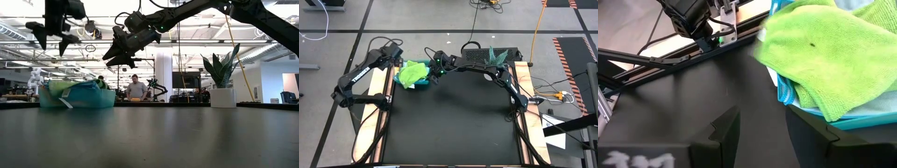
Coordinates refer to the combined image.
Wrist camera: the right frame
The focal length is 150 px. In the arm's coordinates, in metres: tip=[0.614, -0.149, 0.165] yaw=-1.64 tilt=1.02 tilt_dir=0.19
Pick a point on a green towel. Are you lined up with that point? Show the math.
Green towel: pixel (832, 55)
Spot straight below the gripper: (795, 152)
Gap right in the picture ≈ 0.078 m
Gap up in the picture ≈ 0.104 m
Picture right, in the arm's axes = (cos(yaw), sin(yaw)) = (cos(-1.64), sin(-1.64)) = (-0.069, -0.998)
Picture up, in the arm's axes = (-sin(yaw), cos(yaw)) = (0.998, -0.069)
Move = gap right × picture right + gap up × picture up = 0.078 × (-0.069, -0.998) + 0.104 × (0.998, -0.069) = (0.098, -0.085) m
New position = tip + move = (0.614, -0.149) + (0.098, -0.085) = (0.712, -0.234) m
Length of the move = √(0.098² + (-0.085)²) = 0.130 m
Lined up (within 0.02 m)? 0.130 ≥ 0.02, so no
